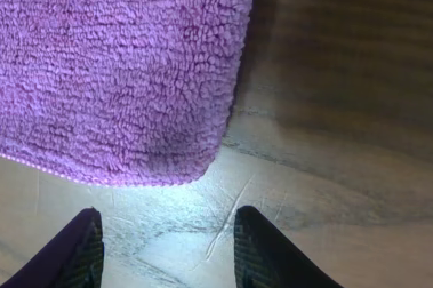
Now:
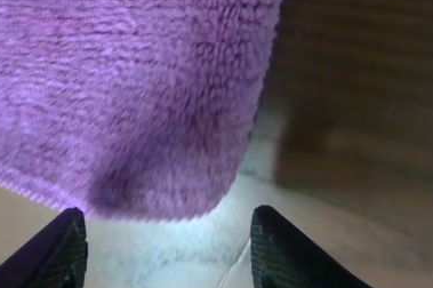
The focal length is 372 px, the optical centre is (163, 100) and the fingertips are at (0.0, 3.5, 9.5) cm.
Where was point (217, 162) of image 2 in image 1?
[203, 129]
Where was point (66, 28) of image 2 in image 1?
[73, 20]
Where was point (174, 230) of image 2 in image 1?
[166, 201]
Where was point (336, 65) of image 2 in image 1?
[302, 48]
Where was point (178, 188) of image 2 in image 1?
[169, 152]
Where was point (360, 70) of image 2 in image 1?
[322, 52]
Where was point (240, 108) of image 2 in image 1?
[221, 81]
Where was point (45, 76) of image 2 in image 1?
[53, 63]
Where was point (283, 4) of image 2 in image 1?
out of view
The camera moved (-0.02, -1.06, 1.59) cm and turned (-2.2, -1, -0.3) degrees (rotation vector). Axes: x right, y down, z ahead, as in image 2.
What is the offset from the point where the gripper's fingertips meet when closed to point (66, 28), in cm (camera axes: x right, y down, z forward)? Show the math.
Match in image 1: (73, 20)
Lens distortion: small
With the camera's turn undone = (73, 20) rotated by (2.2, 1, 0.3) degrees = (80, 5)
Parallax in y = 5 - 28 = -23 px
Pixels from centre = 5 - 100 = -95 px
Depth = (focal length * move down - pixels from centre * move ahead) / parallax = (372 * (-1.06) - (-95) * 1.59) / (-23) = (-394.32 - (-151.05)) / (-23) = -243.27 / (-23) = 10.6 cm
Right of the camera = (x - centre x) * depth / focal length = (66 - 163) * 10.6 / 372 = -2.8 cm
Down from the camera = (y - centre y) * depth / focal length = (28 - 100) * 10.6 / 372 = -2.1 cm
Offset = (right, down, depth) - fingertips = (-2.8, -2.1, 10.6) - (0.0, 3.5, 9.5) = (-2.8, -5.6, 1.1) cm
Between the fingers? no
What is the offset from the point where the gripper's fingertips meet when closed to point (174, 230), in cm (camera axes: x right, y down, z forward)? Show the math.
Match in image 1: (166, 201)
Lens distortion: small
With the camera's turn undone = (166, 201) rotated by (2.2, 1, 0.3) degrees = (172, 186)
Parallax in y = 186 - 230 = -44 px
Pixels from centre = 186 - 100 = 86 px
Depth = (focal length * move down - pixels from centre * move ahead) / parallax = (372 * (-1.06) - 86 * 1.59) / (-44) = (-394.32 - 136.74) / (-44) = -531.06 / (-44) = 12.1 cm
Right of the camera = (x - centre x) * depth / focal length = (174 - 163) * 12.1 / 372 = 0.4 cm
Down from the camera = (y - centre y) * depth / focal length = (230 - 100) * 12.1 / 372 = 4.2 cm
Offset = (right, down, depth) - fingertips = (0.4, 4.2, 12.1) - (0.0, 3.5, 9.5) = (0.4, 0.7, 2.6) cm
Between the fingers? no
